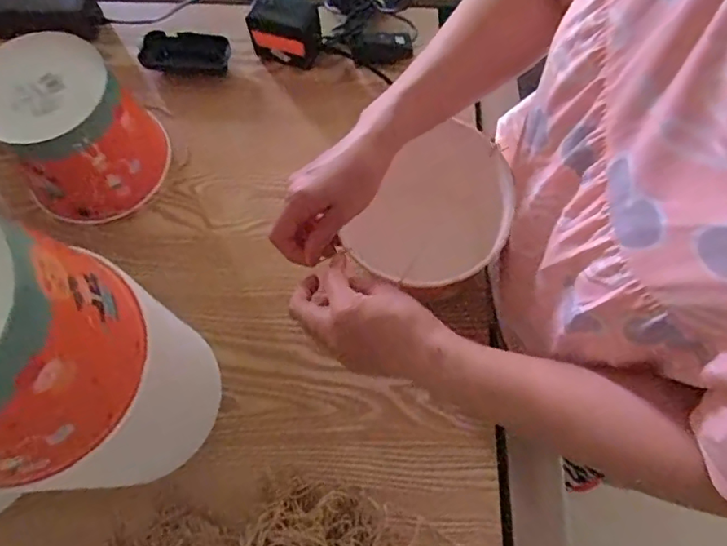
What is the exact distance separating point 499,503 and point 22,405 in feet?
1.364

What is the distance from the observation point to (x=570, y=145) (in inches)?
13.44

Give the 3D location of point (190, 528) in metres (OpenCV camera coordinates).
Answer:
(-0.152, 0.223, 0.479)

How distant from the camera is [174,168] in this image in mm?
631

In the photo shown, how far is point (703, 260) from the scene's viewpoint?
254 millimetres

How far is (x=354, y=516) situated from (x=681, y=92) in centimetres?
42.3

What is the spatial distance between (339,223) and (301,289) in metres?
0.063

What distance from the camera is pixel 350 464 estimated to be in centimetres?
51.9

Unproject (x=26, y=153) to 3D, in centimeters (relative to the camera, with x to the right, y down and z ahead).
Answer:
(-31.0, -11.0, 50.0)

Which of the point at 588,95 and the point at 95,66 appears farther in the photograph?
the point at 95,66

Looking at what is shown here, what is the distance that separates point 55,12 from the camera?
67.7cm

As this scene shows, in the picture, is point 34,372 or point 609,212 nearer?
point 34,372

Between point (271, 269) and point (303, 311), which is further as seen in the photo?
point (271, 269)

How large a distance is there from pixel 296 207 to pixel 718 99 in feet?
0.939

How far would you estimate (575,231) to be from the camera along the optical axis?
1.121 feet

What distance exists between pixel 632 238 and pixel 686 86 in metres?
0.081

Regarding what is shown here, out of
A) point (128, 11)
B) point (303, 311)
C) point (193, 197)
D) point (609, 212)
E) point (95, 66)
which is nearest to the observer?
point (609, 212)

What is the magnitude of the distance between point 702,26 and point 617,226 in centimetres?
10.6

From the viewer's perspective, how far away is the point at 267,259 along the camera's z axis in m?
0.600

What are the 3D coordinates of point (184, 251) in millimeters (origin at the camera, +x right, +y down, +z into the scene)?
(-197, -24, 595)

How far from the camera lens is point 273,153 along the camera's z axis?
64.6 centimetres

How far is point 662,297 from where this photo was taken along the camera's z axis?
11.05 inches

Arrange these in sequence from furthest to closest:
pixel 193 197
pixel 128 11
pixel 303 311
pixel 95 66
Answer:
pixel 128 11
pixel 193 197
pixel 95 66
pixel 303 311
